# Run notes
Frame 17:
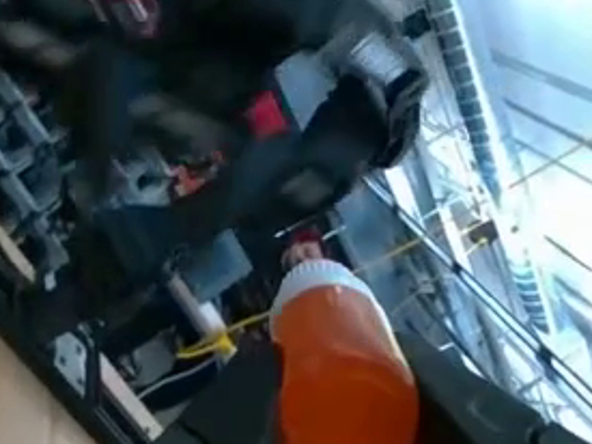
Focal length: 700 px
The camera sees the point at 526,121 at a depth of 446 centimeters.
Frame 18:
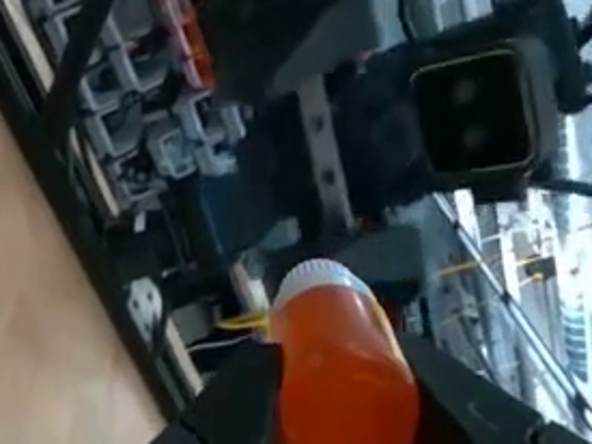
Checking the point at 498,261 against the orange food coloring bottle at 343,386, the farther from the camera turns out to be the point at 498,261.
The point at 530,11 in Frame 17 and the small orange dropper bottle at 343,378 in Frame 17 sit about 413 centimeters from each other.
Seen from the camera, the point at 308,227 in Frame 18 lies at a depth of 27 centimeters.
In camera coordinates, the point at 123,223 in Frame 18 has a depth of 65 centimeters.
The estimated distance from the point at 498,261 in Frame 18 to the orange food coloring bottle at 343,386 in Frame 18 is 479 centimeters.
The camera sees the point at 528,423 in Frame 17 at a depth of 7 centimeters.
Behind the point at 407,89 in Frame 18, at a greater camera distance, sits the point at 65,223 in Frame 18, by 34 centimeters.
